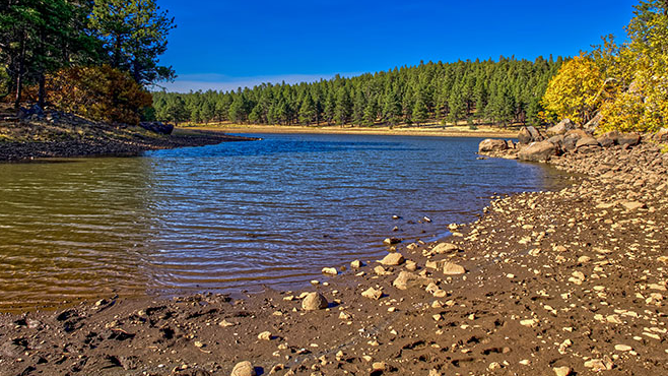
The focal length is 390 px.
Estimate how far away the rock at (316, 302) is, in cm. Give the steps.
Opposite edges: (301, 302), (328, 302)
Physical size ≈ 39.9 cm
Size in pixels = 328 − 301 = 27 px
Distance = focal length × physical size ÷ size in pixels = 390 × 39.9 ÷ 27 = 576.3 cm
